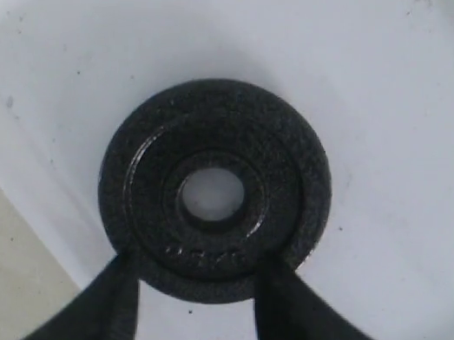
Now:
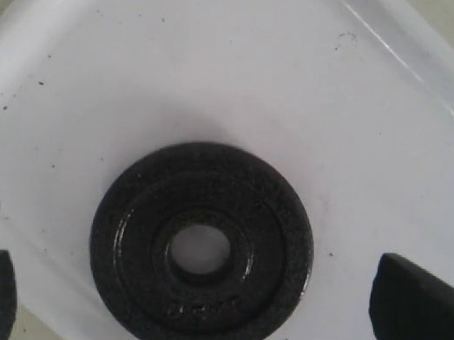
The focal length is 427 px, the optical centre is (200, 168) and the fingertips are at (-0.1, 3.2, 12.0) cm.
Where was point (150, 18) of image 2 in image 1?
out of view
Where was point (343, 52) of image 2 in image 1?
[414, 20]
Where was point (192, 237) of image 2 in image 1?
[207, 181]
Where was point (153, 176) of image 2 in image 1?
[186, 106]
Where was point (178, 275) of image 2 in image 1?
[185, 216]
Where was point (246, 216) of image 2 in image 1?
[269, 170]
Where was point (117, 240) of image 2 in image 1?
[132, 166]
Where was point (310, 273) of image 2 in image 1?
[317, 242]
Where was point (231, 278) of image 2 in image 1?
[239, 230]
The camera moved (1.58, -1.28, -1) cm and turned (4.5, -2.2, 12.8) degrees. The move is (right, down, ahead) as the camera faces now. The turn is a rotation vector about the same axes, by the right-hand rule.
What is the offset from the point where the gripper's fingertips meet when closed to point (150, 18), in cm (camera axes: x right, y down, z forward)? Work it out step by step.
Same point in image 1: out of view, so can't triangulate
Depth: about 17.6 cm
Right of the camera = (x - centre x) * depth / focal length = (150 - 200) * 17.6 / 427 = -2.1 cm
Down from the camera = (y - centre y) * depth / focal length = (18 - 168) * 17.6 / 427 = -6.2 cm
From the fingertips = (right, down, depth) - fingertips = (-2.1, -6.2, 17.6) - (-0.1, 3.2, 12.0) = (-2.0, -9.4, 5.6) cm
Between the fingers? no
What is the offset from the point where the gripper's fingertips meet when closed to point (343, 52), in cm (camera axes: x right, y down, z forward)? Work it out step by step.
Same point in image 1: (414, 20)
Lens distortion: small
With the camera's turn undone = (414, 20) rotated by (-4.5, 2.2, -12.8) degrees = (394, 9)
Disparity in x = 394 - 343 = 51 px
Pixels from centre = 394 - 200 = 194 px
Depth = (focal length * move right - pixels from centre * move ahead) / disparity = (427 * 1.58 - 194 * (-1)) / 51 = (674.66 - (-194)) / 51 = 868.66 / 51 = 17.0 cm
Right of the camera = (x - centre x) * depth / focal length = (343 - 200) * 17.0 / 427 = 5.7 cm
Down from the camera = (y - centre y) * depth / focal length = (52 - 168) * 17.0 / 427 = -4.6 cm
From the fingertips = (right, down, depth) - fingertips = (5.7, -4.6, 17.0) - (-0.1, 3.2, 12.0) = (5.8, -7.8, 5.0) cm
Between the fingers? no
